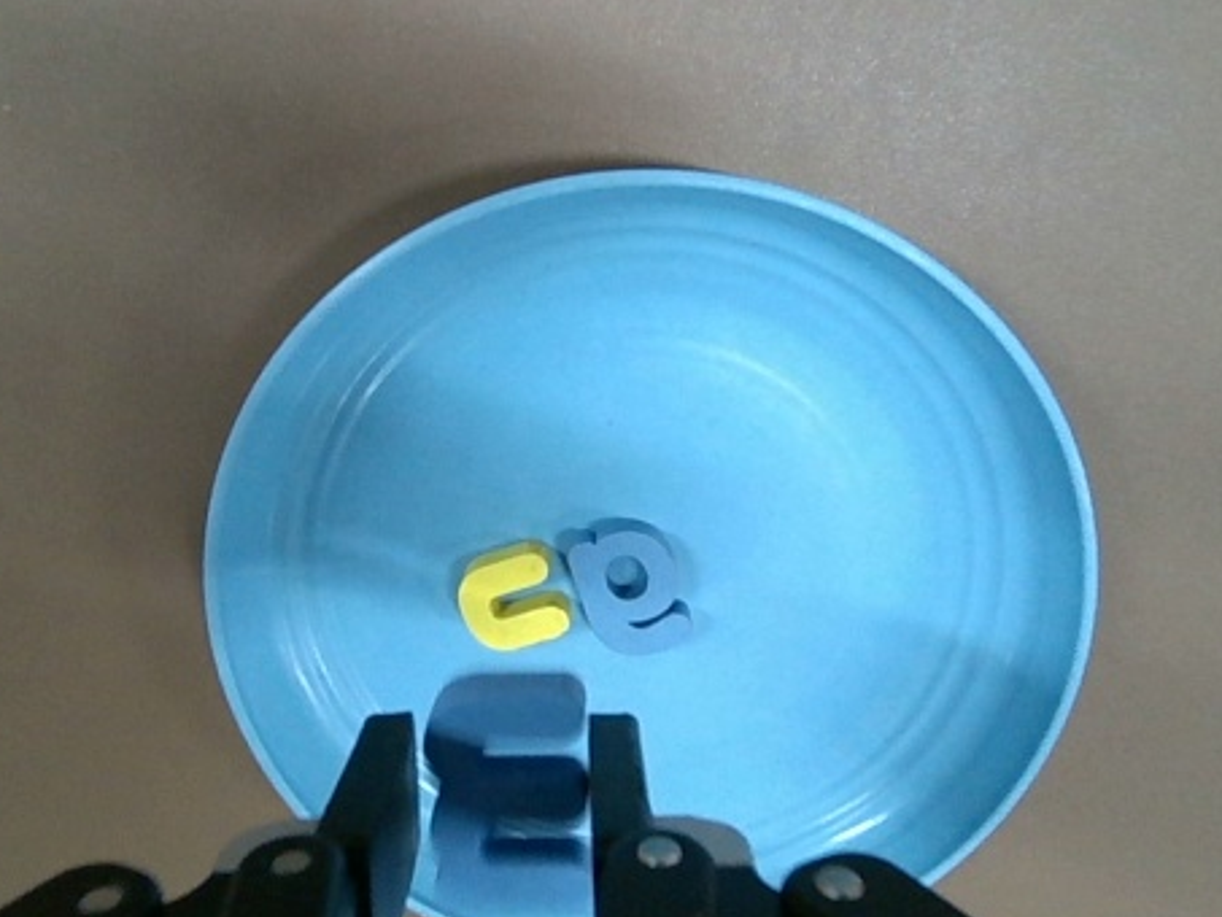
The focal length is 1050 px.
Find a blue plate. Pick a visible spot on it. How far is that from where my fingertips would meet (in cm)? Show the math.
Where the fingertips would meet: at (501, 767), depth ≈ 16.4 cm
Blue plate: at (716, 368), depth ≈ 23.5 cm
Ahead = object depth − fingertip depth = 23.5 − 16.4 = 7.1 cm
Right of the fingertips ≈ 4.4 cm
Down from the fingertips ≈ -6.4 cm
Distance = √(ahead² + right² + down²) = √(7.1² + 4.4² + (-6.4)²) = 10.5 cm
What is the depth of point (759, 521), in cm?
24.5
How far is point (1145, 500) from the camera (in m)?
0.246
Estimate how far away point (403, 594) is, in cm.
25.3
